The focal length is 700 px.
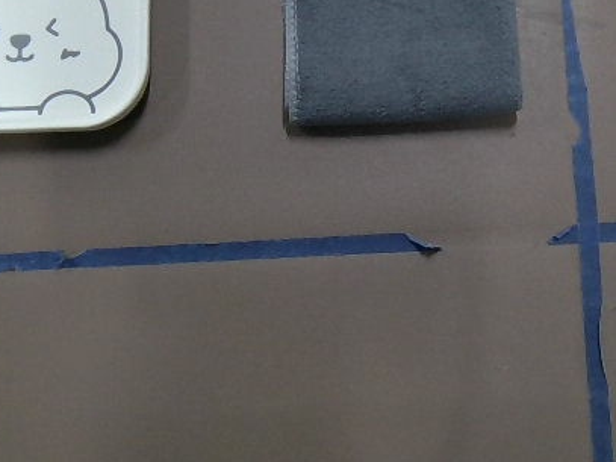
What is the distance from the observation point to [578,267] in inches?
13.71

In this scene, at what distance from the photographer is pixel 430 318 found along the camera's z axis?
35.1 cm

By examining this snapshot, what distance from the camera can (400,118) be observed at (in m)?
0.36

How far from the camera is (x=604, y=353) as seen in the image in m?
0.34

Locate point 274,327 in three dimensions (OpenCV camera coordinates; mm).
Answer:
(-17, 50, 357)

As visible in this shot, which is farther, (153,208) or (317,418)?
(153,208)

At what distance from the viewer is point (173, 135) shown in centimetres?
37.6

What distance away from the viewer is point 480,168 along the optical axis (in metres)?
0.36

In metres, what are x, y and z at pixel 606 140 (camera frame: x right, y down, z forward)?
(0.152, -0.046, 0.356)

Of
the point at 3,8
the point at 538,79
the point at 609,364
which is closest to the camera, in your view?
the point at 609,364

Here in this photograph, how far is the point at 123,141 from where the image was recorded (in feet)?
1.24

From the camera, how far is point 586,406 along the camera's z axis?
0.34m

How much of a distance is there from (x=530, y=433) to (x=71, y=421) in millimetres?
233

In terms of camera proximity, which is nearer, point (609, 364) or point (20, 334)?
point (609, 364)

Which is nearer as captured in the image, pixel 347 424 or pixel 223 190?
pixel 347 424

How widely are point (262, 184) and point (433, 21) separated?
12.0 centimetres

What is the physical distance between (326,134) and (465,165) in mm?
74

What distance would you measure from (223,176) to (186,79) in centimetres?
5.7

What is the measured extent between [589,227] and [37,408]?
11.74 inches

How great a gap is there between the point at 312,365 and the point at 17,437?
6.23 inches

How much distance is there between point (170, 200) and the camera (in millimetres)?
371

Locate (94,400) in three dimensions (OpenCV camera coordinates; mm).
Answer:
(-111, 88, 359)

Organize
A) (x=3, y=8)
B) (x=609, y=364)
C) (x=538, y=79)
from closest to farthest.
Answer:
(x=609, y=364) → (x=538, y=79) → (x=3, y=8)
